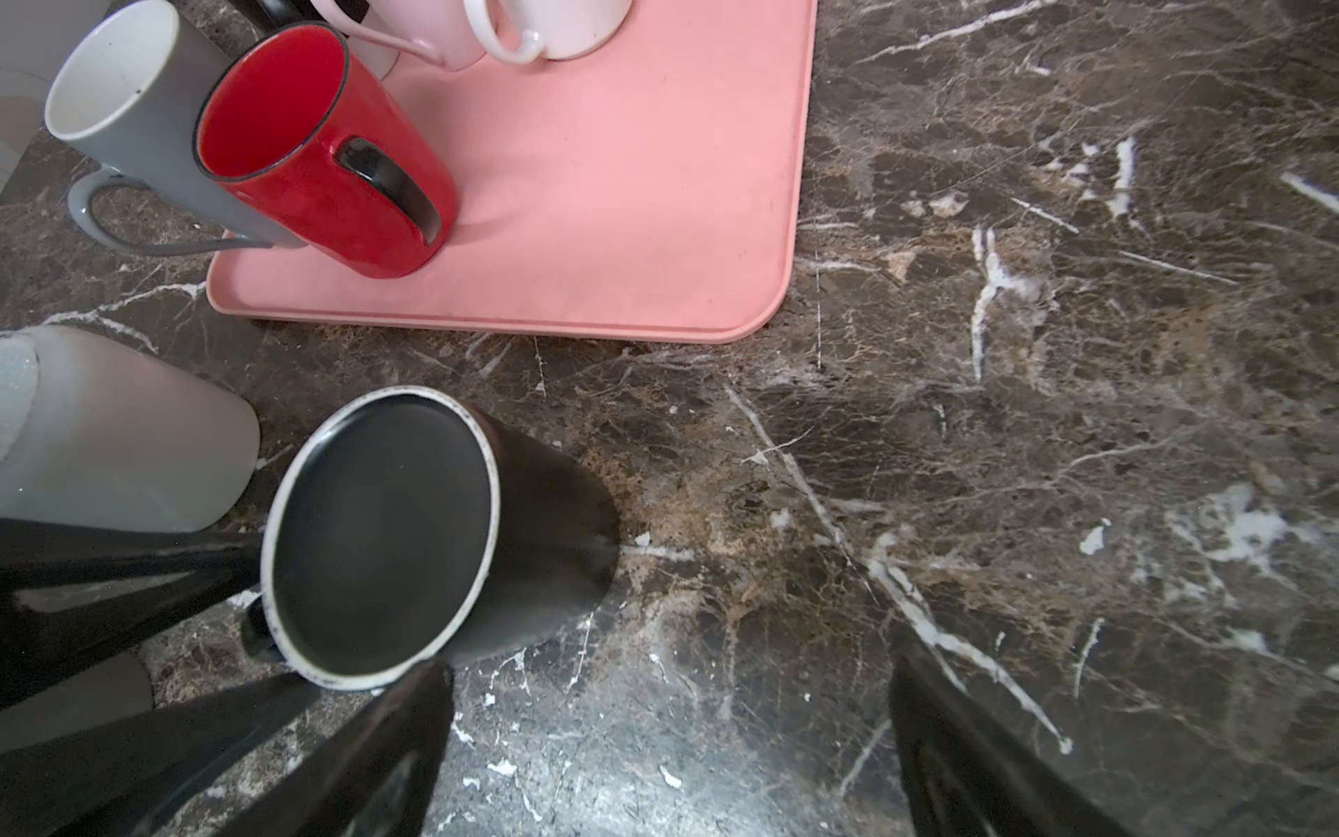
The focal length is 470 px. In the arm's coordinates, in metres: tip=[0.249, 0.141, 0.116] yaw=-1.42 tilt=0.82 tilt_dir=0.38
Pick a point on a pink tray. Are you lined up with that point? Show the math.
Pink tray: pixel (621, 158)
Where the gripper would land if lowered vertically: (731, 635)
Gap right in the picture ~ -0.053 m
Gap up in the picture ~ 0.238 m
Picture right, in the arm's axes = (cos(yaw), sin(yaw)) = (cos(-1.42), sin(-1.42)) = (0.150, -0.989)
Picture up, in the arm's axes = (-sin(yaw), cos(yaw)) = (0.989, 0.150)
Move = gap right * picture right + gap up * picture up = -0.053 * (0.150, -0.989) + 0.238 * (0.989, 0.150) = (0.227, 0.088) m
Goal = tip + move = (0.249, 0.141) + (0.227, 0.088) = (0.476, 0.229) m
Length of the move = sqrt(0.227**2 + 0.088**2) = 0.243 m
Lined up (within 0.02 m)? 0.243 >= 0.02, so no
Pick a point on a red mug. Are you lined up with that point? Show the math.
Red mug: pixel (369, 172)
Where the gripper would land if lowered vertically: (731, 635)
Gap right in the picture ~ -0.143 m
Gap up in the picture ~ 0.178 m
Picture right, in the arm's axes = (cos(yaw), sin(yaw)) = (cos(-1.42), sin(-1.42)) = (0.150, -0.989)
Picture up, in the arm's axes = (-sin(yaw), cos(yaw)) = (0.989, 0.150)
Move = gap right * picture right + gap up * picture up = -0.143 * (0.150, -0.989) + 0.178 * (0.989, 0.150) = (0.155, 0.168) m
Goal = tip + move = (0.249, 0.141) + (0.155, 0.168) = (0.404, 0.309) m
Length of the move = sqrt(0.155**2 + 0.168**2) = 0.229 m
Lined up (within 0.02 m)? 0.229 >= 0.02, so no
